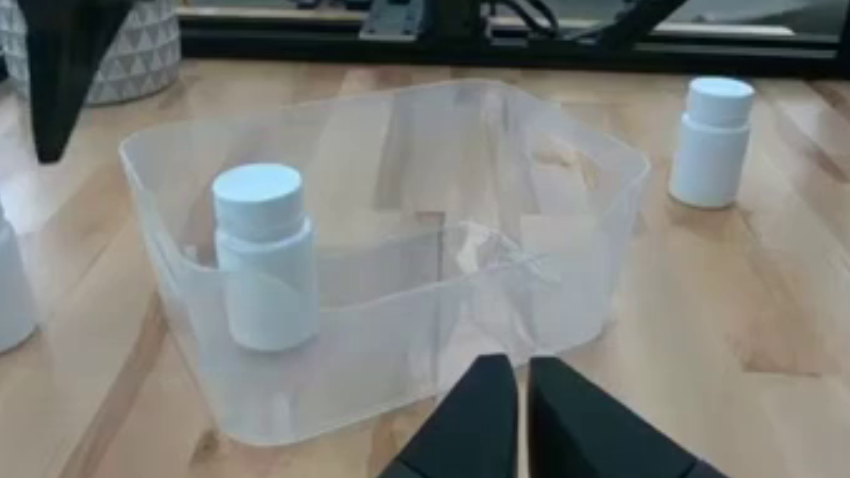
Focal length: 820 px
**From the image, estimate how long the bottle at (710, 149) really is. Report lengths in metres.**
I'd guess 0.077 metres.

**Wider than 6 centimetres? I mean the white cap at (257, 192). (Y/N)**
N

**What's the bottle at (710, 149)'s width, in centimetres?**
The bottle at (710, 149): about 3.8 centimetres.

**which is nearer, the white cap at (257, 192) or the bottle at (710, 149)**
The white cap, by the look of it.

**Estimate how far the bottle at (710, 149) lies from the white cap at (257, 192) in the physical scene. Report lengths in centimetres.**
It comes to 28.1 centimetres.

